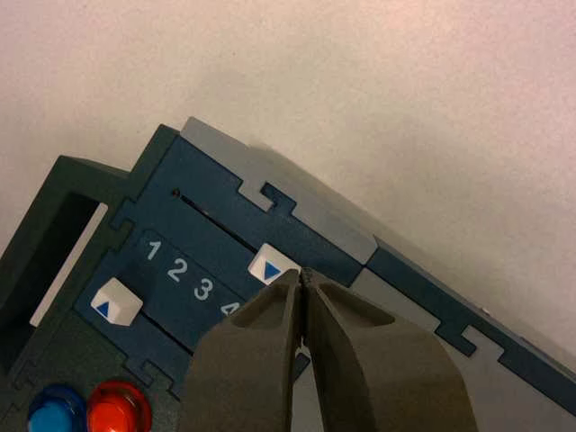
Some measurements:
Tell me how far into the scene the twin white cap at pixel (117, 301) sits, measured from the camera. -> 16.3 cm.
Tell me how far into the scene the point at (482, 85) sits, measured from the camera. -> 22.8 cm.
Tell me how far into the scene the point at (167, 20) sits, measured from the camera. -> 26.1 cm.
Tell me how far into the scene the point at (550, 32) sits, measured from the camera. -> 22.1 cm.
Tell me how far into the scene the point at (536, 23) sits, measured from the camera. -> 22.2 cm.
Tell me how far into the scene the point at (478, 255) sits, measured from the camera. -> 23.1 cm.
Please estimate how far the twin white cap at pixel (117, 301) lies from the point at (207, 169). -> 6.9 cm.
